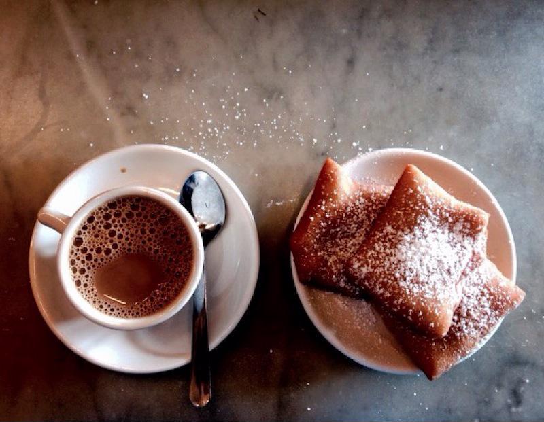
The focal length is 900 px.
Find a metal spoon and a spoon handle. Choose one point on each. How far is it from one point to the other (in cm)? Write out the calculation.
Metal spoon: pixel (208, 225), depth ≈ 57.5 cm
Spoon handle: pixel (200, 348), depth ≈ 56.7 cm
Difference in the image plane ≈ 7.8 cm
Depth difference = 57.5 - 56.7 = 0.8 cm
Distance = sqrt(difference in the image plane^2 + depth difference^2) = sqrt(7.8^2 + 0.8^2) = 7.8 cm
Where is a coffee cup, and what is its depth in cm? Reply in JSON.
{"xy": [128, 256], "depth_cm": 55.4}
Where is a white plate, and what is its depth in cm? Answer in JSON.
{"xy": [220, 263], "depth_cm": 58.5}
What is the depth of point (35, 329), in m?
0.620
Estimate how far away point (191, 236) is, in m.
0.535
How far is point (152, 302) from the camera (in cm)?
55.4
